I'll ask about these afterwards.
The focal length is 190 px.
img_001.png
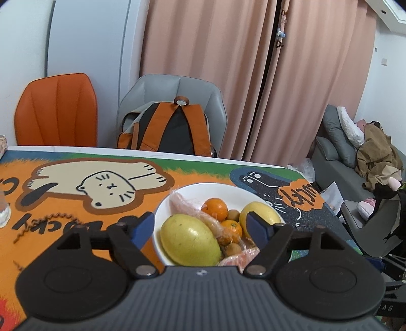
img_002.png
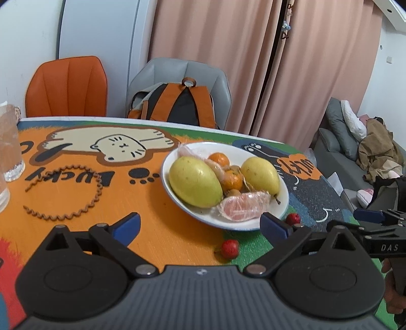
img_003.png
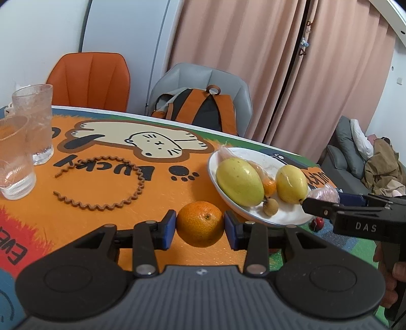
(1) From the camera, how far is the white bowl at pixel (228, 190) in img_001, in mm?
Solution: The depth of the white bowl at pixel (228, 190) in img_001 is 337 millimeters.
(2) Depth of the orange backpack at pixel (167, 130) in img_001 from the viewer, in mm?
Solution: The distance between the camera and the orange backpack at pixel (167, 130) in img_001 comes out to 689 millimeters.
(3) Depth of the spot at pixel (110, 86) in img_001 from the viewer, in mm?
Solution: The image puts the spot at pixel (110, 86) in img_001 at a depth of 868 millimeters.
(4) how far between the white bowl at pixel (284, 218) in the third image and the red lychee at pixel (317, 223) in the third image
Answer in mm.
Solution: As the crow flies, the white bowl at pixel (284, 218) in the third image to the red lychee at pixel (317, 223) in the third image is 72 millimeters.
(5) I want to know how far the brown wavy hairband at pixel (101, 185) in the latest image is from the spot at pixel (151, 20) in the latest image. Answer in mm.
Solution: The brown wavy hairband at pixel (101, 185) in the latest image and the spot at pixel (151, 20) in the latest image are 1002 millimeters apart.
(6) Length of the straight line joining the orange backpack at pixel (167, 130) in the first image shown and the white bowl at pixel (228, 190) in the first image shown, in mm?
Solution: The estimated distance from the white bowl at pixel (228, 190) in the first image shown to the orange backpack at pixel (167, 130) in the first image shown is 434 millimeters.
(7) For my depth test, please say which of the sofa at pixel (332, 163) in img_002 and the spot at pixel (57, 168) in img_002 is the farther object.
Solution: Of the sofa at pixel (332, 163) in img_002 and the spot at pixel (57, 168) in img_002, the camera is farther from the sofa at pixel (332, 163) in img_002.
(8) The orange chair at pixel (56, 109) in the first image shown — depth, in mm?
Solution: From where the picture was taken, the orange chair at pixel (56, 109) in the first image shown is about 730 millimeters away.
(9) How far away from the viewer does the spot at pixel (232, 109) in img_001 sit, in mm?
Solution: The estimated depth of the spot at pixel (232, 109) in img_001 from the camera is 1541 millimeters.
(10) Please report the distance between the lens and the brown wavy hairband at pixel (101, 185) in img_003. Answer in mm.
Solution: The camera sees the brown wavy hairband at pixel (101, 185) in img_003 at a depth of 253 millimeters.
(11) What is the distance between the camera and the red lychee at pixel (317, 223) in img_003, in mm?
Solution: The distance from the camera to the red lychee at pixel (317, 223) in img_003 is 280 millimeters.
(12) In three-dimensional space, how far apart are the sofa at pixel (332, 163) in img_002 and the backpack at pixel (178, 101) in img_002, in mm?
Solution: The vector from the sofa at pixel (332, 163) in img_002 to the backpack at pixel (178, 101) in img_002 has a length of 1654 millimeters.
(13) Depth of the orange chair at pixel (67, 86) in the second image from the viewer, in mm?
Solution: The orange chair at pixel (67, 86) in the second image appears at a camera distance of 761 millimeters.
